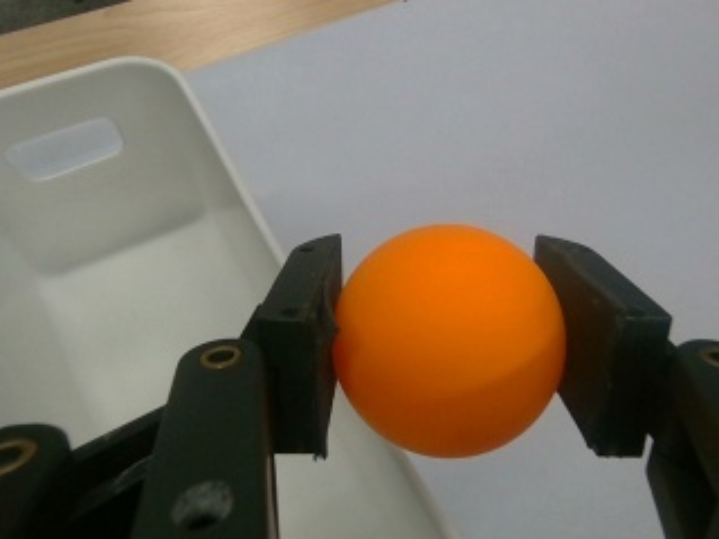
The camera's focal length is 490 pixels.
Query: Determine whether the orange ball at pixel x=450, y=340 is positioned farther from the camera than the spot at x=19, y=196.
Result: Nope.
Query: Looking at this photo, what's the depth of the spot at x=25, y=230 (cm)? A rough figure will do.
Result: 22 cm.
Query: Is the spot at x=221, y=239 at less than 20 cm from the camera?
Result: Nope.
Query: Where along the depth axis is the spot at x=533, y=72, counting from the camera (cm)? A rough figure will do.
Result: 34 cm.
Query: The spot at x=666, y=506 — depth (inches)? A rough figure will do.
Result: 3 in.
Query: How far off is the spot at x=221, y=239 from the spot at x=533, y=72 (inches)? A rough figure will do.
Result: 10 in.
